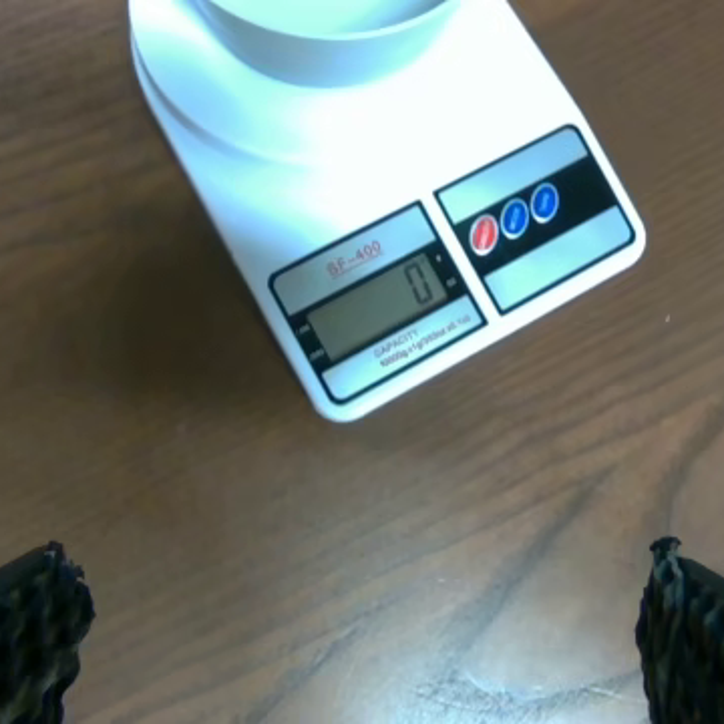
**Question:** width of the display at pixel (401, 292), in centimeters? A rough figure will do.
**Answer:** 2 centimeters.

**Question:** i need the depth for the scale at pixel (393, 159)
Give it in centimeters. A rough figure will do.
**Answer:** 25 centimeters.

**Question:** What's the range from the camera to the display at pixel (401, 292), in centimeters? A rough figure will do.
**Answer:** 25 centimeters.

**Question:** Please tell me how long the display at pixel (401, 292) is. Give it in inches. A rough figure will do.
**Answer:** 2 inches.

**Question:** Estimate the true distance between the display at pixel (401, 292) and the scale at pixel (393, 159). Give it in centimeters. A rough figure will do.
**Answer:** 5 centimeters.

